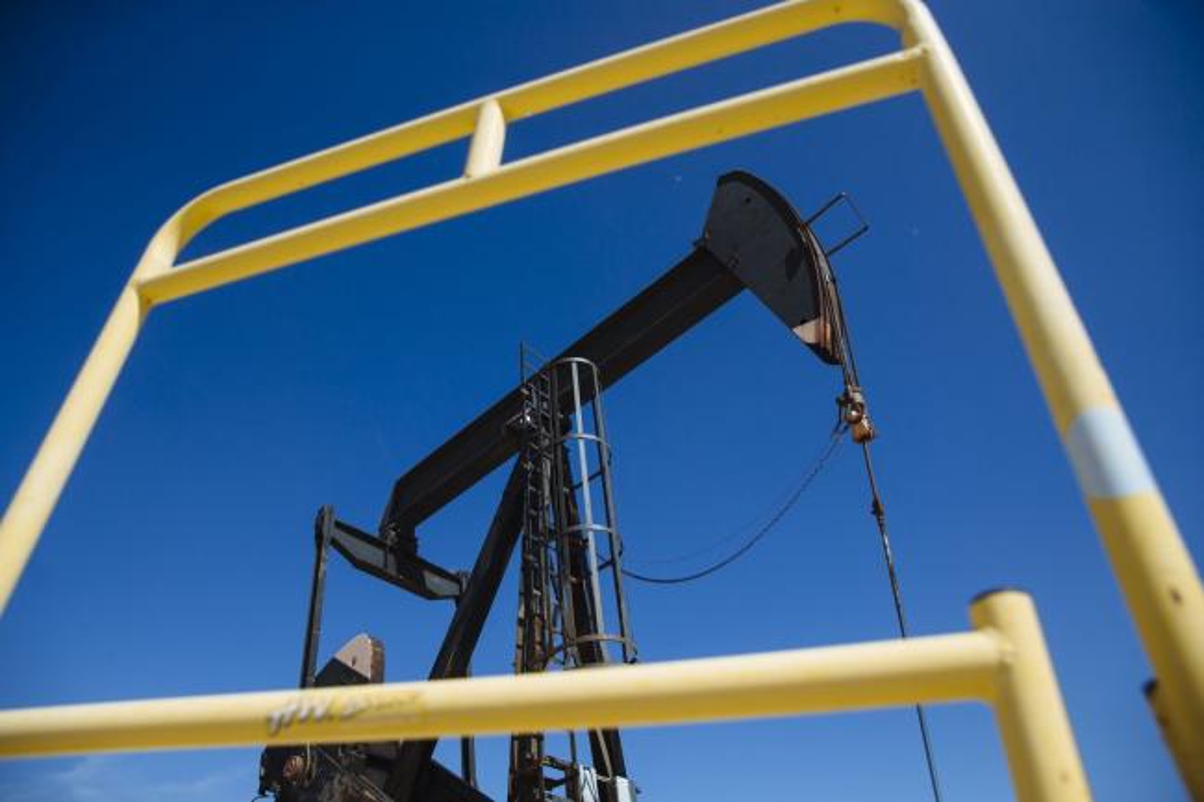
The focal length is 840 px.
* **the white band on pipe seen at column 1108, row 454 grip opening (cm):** 5
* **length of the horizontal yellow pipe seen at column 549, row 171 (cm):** 77
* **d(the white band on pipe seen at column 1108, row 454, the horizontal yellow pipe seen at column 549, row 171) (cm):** 53
